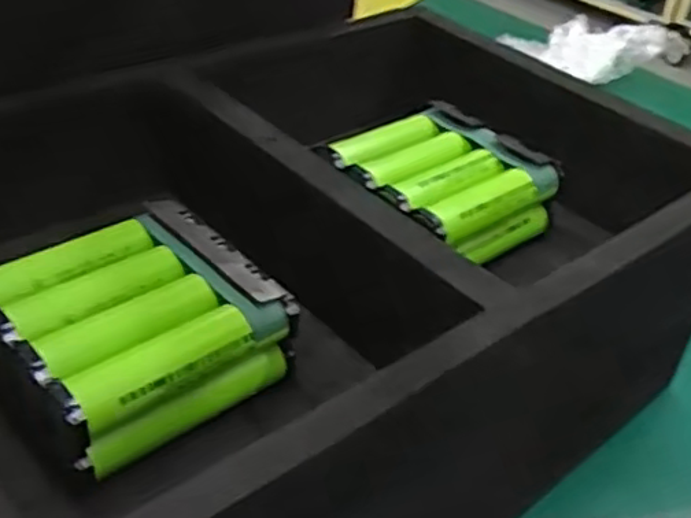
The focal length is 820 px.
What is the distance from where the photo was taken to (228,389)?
1.571 ft

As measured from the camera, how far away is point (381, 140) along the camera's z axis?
2.149 ft

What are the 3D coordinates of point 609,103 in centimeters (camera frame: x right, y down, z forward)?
(21.2, -12.5, 66.0)

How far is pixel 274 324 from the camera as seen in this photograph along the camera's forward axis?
1.565 ft

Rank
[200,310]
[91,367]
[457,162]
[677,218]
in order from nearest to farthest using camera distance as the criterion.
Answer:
[91,367], [200,310], [677,218], [457,162]

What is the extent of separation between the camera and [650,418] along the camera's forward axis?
2.465 feet

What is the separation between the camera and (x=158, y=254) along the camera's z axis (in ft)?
1.642

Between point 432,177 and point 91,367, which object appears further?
point 432,177

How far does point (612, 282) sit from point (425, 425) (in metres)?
0.151

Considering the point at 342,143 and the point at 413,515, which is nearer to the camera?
the point at 413,515

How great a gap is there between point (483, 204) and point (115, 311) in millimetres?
270

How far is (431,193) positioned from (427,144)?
7.5 centimetres

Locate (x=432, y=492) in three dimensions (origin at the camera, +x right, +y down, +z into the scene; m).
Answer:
(0.046, 0.123, 0.433)

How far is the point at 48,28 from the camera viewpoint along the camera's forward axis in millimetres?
597

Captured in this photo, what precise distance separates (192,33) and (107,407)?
1.107ft

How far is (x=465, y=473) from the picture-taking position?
0.449 m

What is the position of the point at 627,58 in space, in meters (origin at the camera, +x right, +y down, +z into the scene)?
(0.419, -0.299, 1.223)

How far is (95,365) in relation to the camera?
0.424 meters

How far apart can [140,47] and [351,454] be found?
39.7 centimetres

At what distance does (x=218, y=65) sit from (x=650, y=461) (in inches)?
19.72

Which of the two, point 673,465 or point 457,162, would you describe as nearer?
point 457,162

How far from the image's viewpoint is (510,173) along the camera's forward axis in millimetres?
628

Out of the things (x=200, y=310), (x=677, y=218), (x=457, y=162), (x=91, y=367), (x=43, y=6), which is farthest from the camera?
(x=457, y=162)
